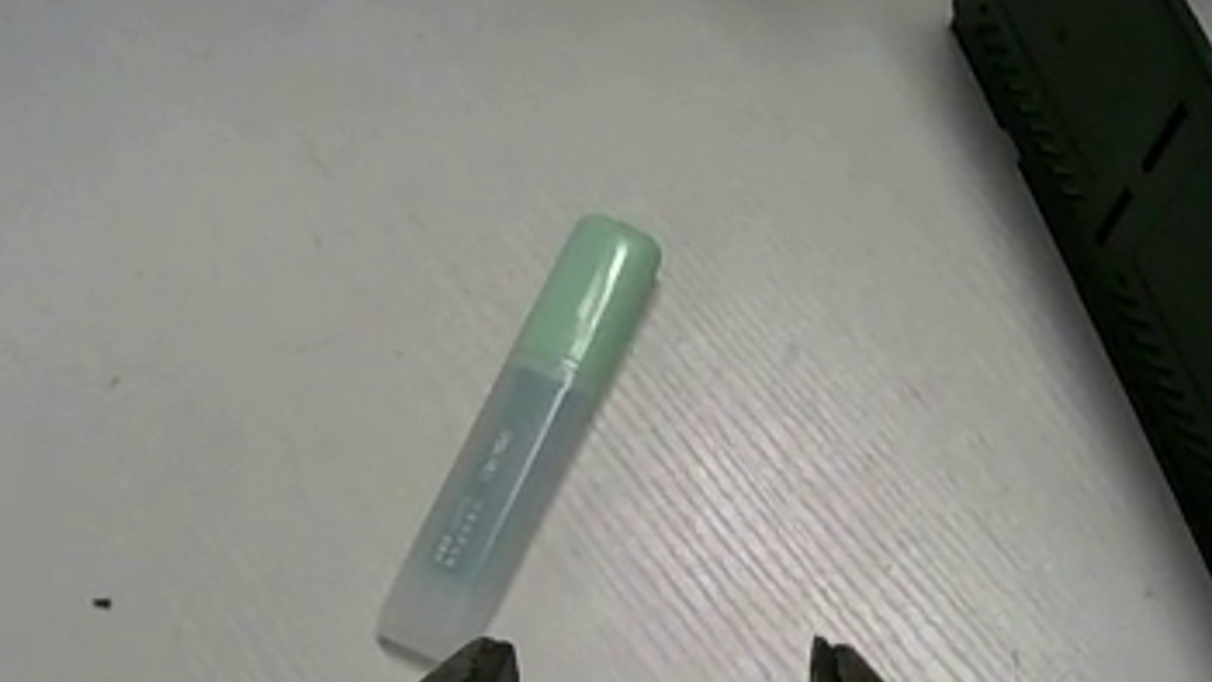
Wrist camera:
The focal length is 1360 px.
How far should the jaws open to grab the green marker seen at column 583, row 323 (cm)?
Around 2.3 cm across.

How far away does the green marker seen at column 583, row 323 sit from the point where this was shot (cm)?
Somewhere near 33.6 cm.

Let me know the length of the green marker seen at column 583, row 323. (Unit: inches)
I'd say 4.7 in.

